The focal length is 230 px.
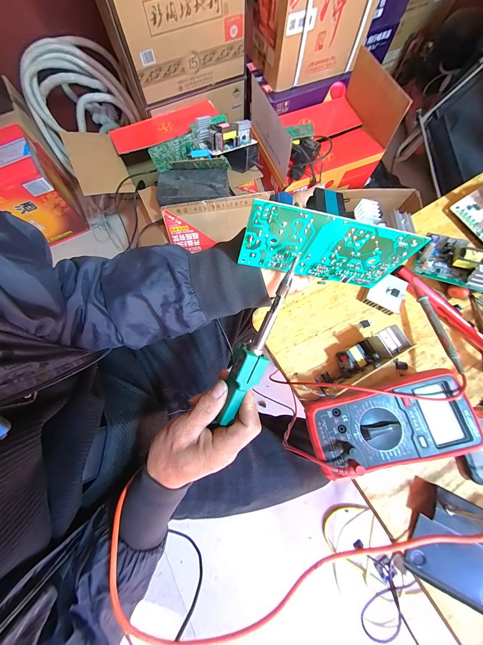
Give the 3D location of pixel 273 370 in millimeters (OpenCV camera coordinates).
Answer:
(118, 176, 866)

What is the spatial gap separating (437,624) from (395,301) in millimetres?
759

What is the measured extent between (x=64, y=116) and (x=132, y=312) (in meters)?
1.26

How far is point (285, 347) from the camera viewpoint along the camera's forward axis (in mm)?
338

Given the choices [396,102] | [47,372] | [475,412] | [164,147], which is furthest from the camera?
[396,102]

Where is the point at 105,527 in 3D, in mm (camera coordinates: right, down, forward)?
(-142, 214, 244)

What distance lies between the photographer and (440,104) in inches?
31.75

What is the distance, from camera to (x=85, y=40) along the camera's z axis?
0.86 m

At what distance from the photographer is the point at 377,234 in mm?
189

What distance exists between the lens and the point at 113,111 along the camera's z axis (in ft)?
3.45

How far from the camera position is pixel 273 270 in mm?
241

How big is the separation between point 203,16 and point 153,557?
1.20m

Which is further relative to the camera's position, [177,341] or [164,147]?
[164,147]

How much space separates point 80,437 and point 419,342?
448 millimetres

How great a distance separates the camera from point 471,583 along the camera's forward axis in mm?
258

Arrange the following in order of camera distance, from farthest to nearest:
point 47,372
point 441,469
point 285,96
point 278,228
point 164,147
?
point 285,96 > point 164,147 > point 441,469 > point 47,372 > point 278,228

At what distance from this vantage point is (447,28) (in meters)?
0.89

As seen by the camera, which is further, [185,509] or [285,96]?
[285,96]

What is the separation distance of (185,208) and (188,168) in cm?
12.2

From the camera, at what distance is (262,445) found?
44.4 cm

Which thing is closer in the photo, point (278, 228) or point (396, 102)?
point (278, 228)

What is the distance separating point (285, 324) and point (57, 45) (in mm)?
1307

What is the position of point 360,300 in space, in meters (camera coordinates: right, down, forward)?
(0.181, -0.033, 0.356)
